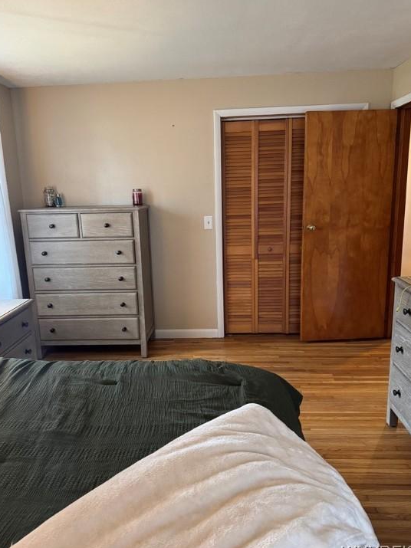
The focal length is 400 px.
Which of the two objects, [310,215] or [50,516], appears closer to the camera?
[50,516]

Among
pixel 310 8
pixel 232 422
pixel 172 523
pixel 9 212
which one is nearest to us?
pixel 172 523

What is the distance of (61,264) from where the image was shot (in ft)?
10.6

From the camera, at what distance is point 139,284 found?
3.25 m

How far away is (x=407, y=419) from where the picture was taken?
6.78 feet

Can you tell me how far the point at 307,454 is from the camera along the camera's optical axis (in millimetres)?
1106

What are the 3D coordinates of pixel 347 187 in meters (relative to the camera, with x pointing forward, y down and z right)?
(3.38, -0.72, 1.19)

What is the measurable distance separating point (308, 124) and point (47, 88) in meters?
2.22

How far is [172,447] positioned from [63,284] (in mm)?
2529

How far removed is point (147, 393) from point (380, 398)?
1881mm

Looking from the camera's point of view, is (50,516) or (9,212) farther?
(9,212)

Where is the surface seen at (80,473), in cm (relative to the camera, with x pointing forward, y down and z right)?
(103, 51, -32)

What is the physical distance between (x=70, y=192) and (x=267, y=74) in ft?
6.47

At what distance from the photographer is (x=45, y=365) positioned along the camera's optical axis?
1615 mm

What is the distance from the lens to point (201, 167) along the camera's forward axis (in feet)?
11.5

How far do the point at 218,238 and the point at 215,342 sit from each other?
0.95m

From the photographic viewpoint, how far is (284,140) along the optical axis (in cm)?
348

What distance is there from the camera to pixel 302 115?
3.43 metres

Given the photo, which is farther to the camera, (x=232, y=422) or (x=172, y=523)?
(x=232, y=422)

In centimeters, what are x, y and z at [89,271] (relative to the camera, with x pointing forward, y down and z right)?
(324, -2, -94)

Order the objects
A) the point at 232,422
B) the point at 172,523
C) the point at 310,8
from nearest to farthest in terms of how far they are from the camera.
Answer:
the point at 172,523 < the point at 232,422 < the point at 310,8

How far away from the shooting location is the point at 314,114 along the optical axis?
10.7ft

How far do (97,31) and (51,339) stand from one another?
2.32 meters
